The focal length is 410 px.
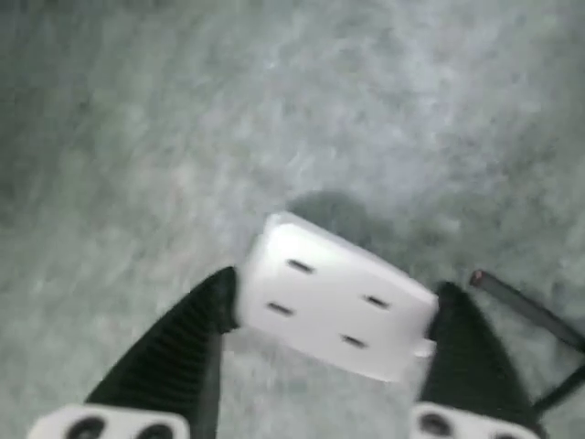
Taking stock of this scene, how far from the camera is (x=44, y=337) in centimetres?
14.1

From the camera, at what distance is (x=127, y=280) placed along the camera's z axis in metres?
0.132

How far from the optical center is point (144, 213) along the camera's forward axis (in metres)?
0.123

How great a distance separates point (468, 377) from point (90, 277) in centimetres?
11.2

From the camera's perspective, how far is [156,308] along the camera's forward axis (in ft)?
0.447

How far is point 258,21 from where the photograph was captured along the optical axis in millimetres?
103

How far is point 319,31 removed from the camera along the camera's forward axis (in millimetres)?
104

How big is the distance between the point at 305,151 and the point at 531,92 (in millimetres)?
63

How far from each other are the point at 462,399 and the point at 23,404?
0.157 meters

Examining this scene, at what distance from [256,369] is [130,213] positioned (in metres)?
0.070

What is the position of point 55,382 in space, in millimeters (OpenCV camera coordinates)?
(-89, 58, 149)

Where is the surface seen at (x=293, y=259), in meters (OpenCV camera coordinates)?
(-0.002, 0.010, 0.109)

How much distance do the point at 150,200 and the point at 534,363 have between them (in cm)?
14.2

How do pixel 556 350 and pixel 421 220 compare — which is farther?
pixel 556 350

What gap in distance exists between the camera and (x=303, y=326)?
116 mm

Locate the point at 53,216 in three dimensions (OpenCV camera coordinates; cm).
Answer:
(-7.4, -0.1, 12.3)

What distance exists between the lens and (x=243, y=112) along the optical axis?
0.367 ft

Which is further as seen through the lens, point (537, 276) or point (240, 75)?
point (537, 276)

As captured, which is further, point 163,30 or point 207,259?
point 207,259

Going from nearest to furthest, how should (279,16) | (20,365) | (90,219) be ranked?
(279,16) < (90,219) < (20,365)

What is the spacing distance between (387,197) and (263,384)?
82 millimetres

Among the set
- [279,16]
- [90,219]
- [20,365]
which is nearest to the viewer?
[279,16]

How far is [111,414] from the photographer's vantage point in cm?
7.0
